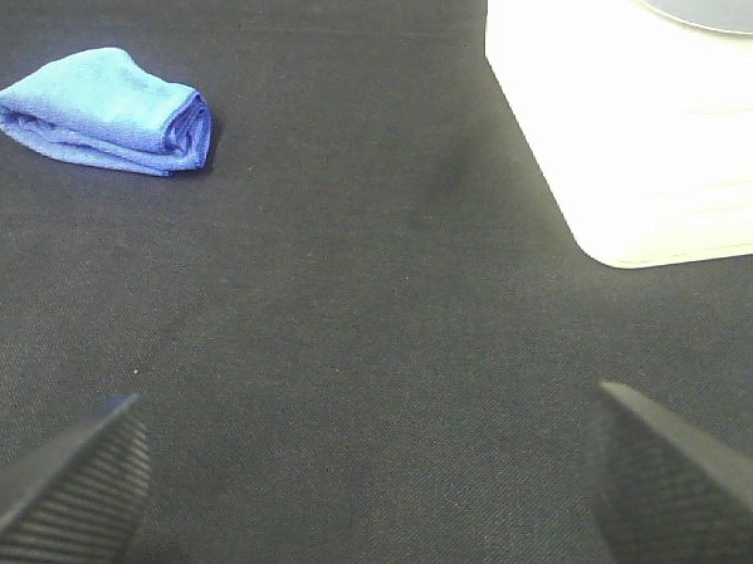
**Question:** Should the TCP slide left or right to align with the towel located at (89, 108)? Answer in a sentence.
**Answer:** Aligning the TCP with the towel located at (89, 108) requires a shift to the left.

**Question:** After going 18 centimetres forward, am I still short of the towel located at (89, 108)? Answer yes or no.
**Answer:** Yes.

**Question:** To aim at the towel located at (89, 108), must I shift up or down in what my camera sees? Answer in a sentence.
**Answer:** To face the towel located at (89, 108) head-on, the arm should shift in its camera frame up.

